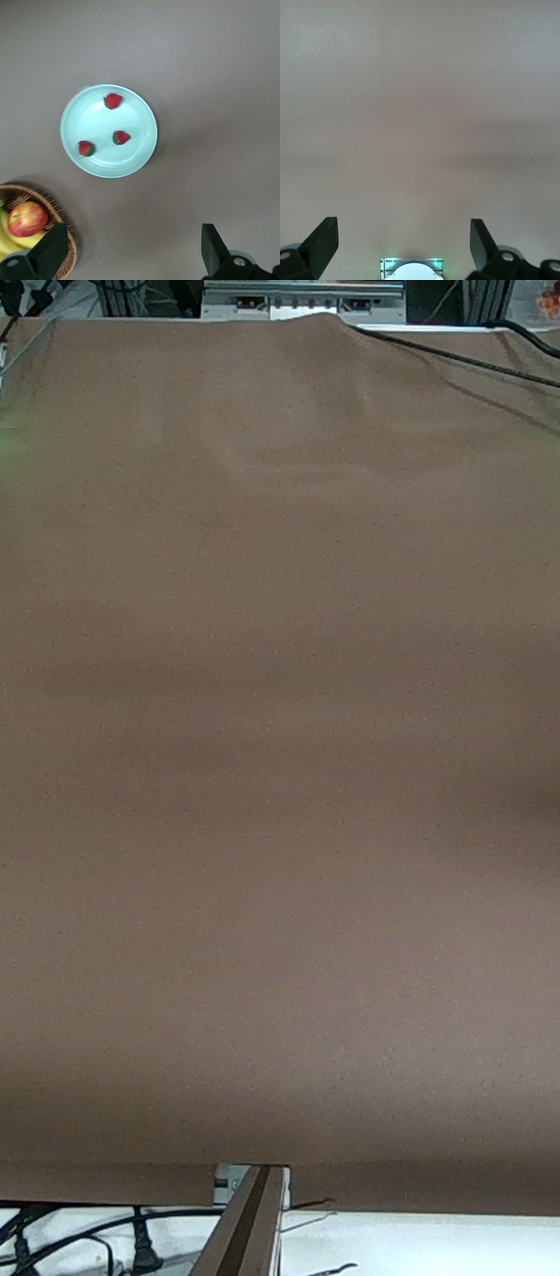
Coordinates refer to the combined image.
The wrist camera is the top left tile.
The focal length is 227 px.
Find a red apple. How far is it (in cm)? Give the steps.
Position in the image: (27, 218)
Endpoints: (27, 201), (27, 236)
Span in the image = 236 − 201 = 35 px
Actual span ≈ 7.2 cm
Depth = focal length × actual span ÷ span in the image = 227 × 7.2 ÷ 35 = 46.7 cm
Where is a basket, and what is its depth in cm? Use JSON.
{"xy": [22, 192], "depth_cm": 50.0}
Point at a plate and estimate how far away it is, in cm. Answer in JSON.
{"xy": [92, 117], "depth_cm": 48.1}
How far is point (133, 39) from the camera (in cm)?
45.0
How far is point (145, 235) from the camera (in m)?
0.559
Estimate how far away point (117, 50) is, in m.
0.454
